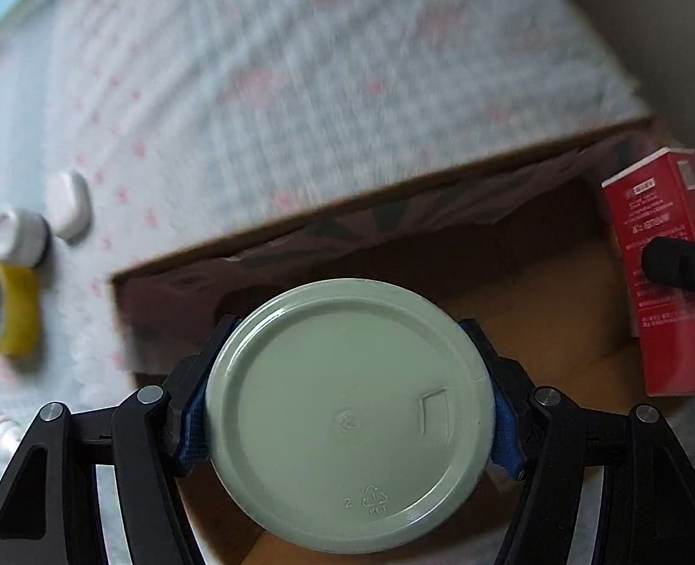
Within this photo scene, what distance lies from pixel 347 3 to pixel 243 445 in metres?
0.332

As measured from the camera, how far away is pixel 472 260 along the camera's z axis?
0.239m

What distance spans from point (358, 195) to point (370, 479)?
110mm

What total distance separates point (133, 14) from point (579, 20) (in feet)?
1.553

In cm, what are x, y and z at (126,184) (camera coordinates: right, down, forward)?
(-18.2, -7.4, 25.5)

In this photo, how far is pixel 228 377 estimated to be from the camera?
0.079 m

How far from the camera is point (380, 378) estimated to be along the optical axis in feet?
0.258

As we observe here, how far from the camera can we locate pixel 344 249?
21.3 cm

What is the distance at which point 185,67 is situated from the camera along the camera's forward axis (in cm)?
25.7

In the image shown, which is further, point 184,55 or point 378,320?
point 184,55

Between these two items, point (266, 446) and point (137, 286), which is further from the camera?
point (137, 286)

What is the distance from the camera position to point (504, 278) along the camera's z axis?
23.8 centimetres

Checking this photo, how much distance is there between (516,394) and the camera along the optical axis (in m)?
0.076

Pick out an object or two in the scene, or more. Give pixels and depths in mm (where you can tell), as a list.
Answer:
- white case (67, 204): 243 mm
- red carton (677, 344)
- yellow tape roll (0, 305)
- blue checked sheet (291, 61): 253 mm
- open cardboard box (260, 226): 150 mm
- pale green round jar (351, 414): 77 mm

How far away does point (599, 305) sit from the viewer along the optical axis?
229 millimetres

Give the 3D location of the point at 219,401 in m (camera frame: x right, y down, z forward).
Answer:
(-0.029, 0.028, 0.078)

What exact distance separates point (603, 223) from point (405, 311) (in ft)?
0.790

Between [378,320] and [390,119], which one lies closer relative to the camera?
[378,320]
